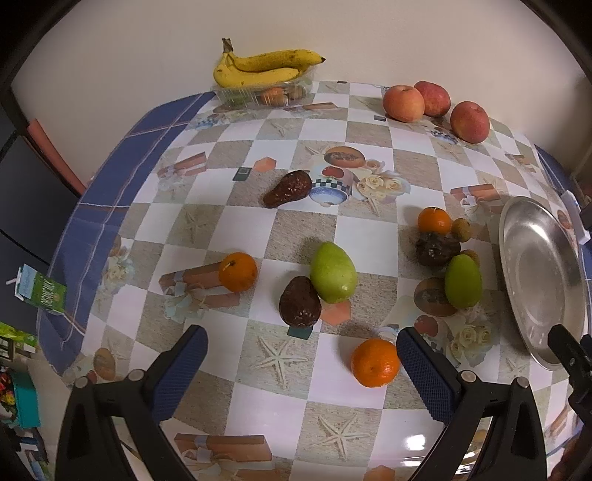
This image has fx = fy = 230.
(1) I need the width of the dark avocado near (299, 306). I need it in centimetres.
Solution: roughly 3.3 cm
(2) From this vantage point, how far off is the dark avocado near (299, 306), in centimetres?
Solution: roughly 17.1 cm
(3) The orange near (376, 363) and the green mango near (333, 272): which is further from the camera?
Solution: the green mango
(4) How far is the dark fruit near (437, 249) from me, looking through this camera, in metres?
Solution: roughly 0.175 m
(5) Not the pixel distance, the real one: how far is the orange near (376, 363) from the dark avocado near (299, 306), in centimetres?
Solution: roughly 7.2 cm
